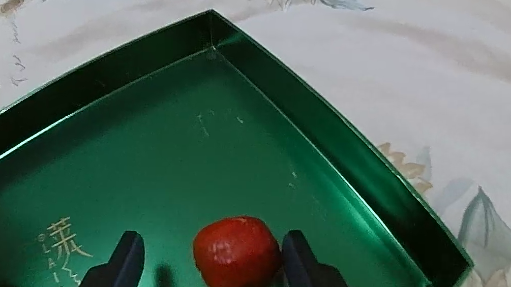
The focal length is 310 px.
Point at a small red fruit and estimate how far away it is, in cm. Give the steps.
Location: (237, 256)
Edges: (195, 263), (278, 251)
Size in the image = sqrt((278 - 195)^2 + (263 - 251)^2) = 84 px
Actual size ≈ 3.0 cm
Distance = focal length * actual size / size in the image = 310 * 3.0 / 84 = 11.1 cm
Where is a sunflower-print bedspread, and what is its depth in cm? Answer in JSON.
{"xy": [466, 45], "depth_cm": 19.1}
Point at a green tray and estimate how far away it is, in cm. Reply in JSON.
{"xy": [186, 128], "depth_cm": 18.4}
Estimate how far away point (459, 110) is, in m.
0.16
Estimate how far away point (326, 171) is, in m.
0.16
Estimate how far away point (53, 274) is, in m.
0.14
